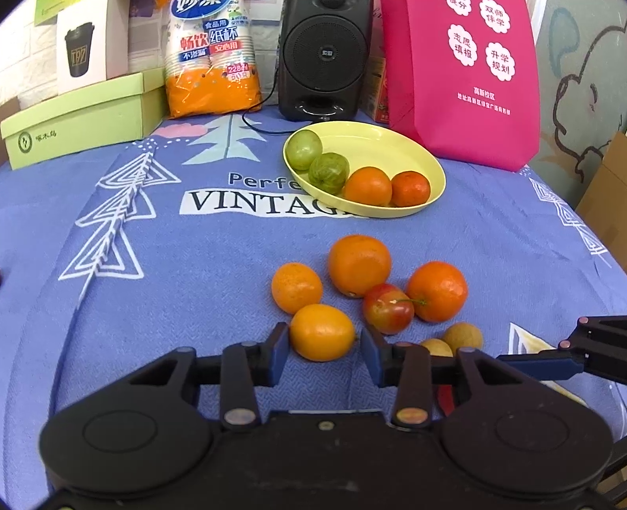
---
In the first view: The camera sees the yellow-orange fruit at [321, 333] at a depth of 145 millimetres.
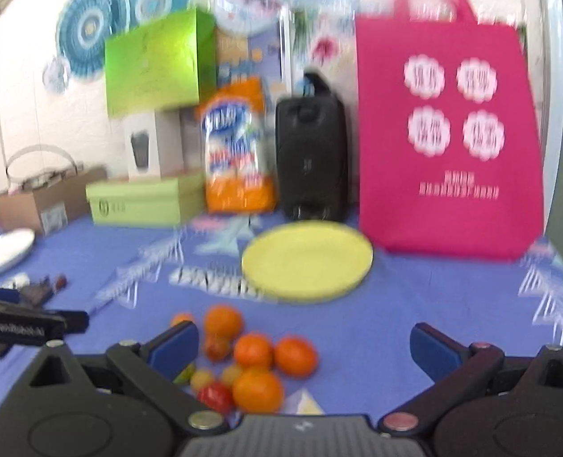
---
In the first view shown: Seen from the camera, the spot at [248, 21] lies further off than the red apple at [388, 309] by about 175 millimetres.
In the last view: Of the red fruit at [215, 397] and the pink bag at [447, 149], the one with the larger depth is the pink bag.
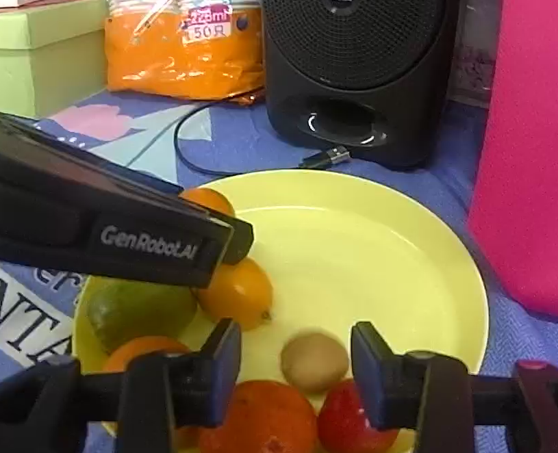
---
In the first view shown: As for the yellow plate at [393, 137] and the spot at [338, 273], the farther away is the yellow plate at [393, 137].
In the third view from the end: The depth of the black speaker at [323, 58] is 344 millimetres.
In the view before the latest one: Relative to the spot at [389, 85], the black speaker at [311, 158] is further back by 87 millimetres.
